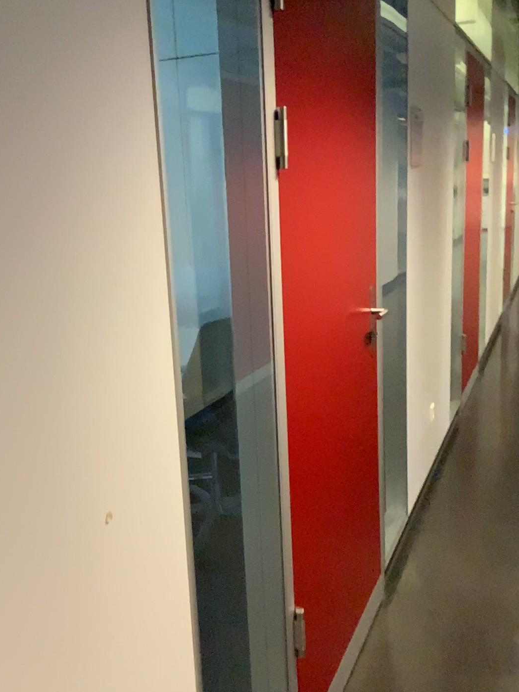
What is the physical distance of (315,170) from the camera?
1.95 meters

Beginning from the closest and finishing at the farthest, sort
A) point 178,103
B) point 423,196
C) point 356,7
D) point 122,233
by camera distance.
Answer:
point 122,233
point 178,103
point 356,7
point 423,196

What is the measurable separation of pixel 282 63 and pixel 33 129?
0.95 metres

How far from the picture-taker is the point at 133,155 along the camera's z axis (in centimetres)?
111

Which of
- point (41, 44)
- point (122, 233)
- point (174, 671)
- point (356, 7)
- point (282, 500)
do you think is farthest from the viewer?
point (356, 7)

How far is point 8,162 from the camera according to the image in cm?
84

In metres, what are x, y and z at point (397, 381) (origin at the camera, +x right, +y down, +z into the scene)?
(0.56, 0.15, 3.20)

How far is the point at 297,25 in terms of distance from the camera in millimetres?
1768

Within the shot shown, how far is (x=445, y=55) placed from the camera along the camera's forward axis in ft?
11.9

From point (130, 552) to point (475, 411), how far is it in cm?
404

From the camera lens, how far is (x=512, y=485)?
3.73m

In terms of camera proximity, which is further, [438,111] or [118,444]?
[438,111]

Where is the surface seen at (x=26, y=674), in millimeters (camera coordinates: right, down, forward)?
(-272, 384, 902)

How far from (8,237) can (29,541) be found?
351 mm

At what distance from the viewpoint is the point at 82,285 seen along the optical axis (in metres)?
0.99

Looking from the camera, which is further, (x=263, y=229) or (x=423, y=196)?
(x=423, y=196)

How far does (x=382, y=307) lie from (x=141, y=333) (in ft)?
6.80

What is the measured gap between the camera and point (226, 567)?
6.15 feet

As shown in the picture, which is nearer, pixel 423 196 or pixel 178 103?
pixel 178 103

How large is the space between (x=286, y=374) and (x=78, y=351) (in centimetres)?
85

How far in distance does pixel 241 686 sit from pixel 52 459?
1418mm

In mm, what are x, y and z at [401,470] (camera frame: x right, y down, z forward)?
(587, 519, 3286)

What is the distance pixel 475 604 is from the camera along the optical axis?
107 inches
